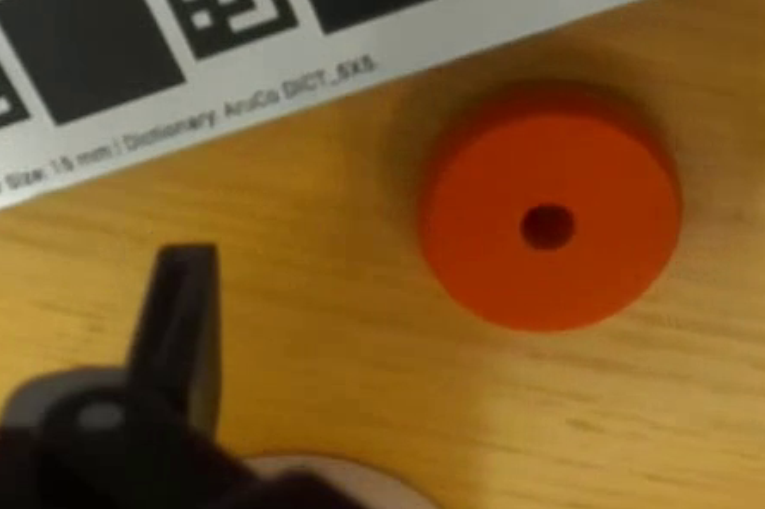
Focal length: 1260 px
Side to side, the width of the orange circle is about 3.6 centimetres.
